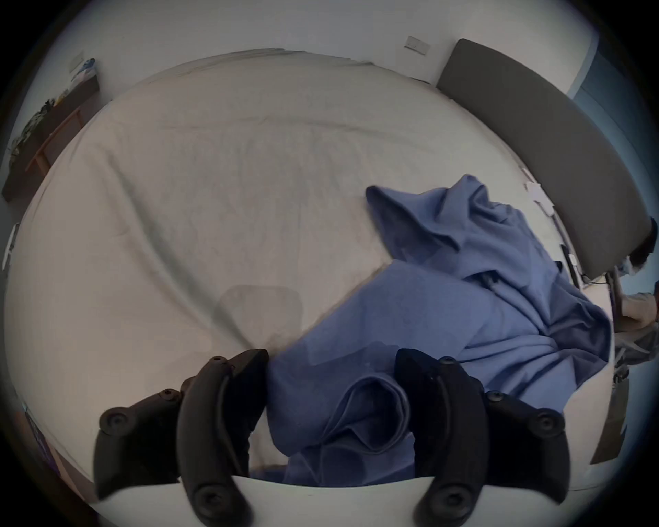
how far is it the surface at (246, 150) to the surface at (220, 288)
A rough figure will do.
Around 6 inches.
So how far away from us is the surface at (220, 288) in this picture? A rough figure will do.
Roughly 4 inches.
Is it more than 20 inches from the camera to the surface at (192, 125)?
no
